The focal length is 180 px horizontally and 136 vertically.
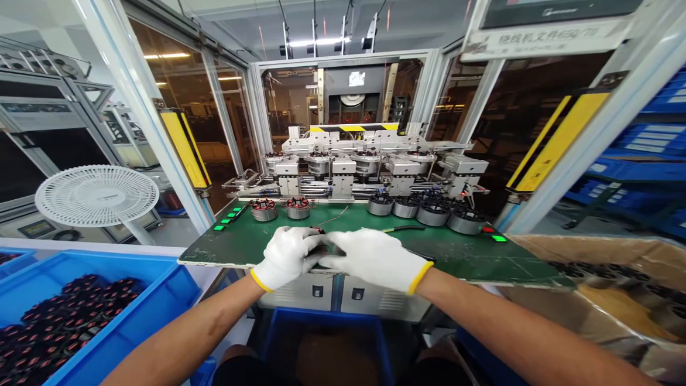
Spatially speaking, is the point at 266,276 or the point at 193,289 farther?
the point at 193,289

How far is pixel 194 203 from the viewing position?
0.479m

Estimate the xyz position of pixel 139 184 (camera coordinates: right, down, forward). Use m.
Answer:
(-0.731, -0.037, 0.522)

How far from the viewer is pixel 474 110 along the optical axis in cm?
76.6

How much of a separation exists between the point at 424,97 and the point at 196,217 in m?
1.264

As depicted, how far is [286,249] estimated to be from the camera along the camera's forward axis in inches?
11.63

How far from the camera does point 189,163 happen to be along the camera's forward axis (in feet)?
1.306

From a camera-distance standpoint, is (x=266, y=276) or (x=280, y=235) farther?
(x=280, y=235)

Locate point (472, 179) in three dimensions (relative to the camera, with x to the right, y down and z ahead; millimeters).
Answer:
(318, -47, 545)

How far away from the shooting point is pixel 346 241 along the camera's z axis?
274mm

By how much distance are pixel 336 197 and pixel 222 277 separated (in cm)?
49.4

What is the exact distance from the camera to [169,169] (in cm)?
40.0

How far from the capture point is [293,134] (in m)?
0.673

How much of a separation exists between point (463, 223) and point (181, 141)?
698 mm

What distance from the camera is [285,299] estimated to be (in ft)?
2.801

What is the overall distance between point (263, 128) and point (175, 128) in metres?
0.780

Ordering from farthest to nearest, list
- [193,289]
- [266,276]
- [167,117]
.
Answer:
1. [193,289]
2. [167,117]
3. [266,276]

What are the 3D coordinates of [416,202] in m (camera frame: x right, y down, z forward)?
(0.188, 0.031, 0.542)

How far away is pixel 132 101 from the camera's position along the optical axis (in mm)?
287

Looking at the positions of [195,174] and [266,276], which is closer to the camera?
[266,276]

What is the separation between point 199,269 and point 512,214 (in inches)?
35.39

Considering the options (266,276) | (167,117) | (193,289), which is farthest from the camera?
(193,289)

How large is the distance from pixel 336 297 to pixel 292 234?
71.4cm
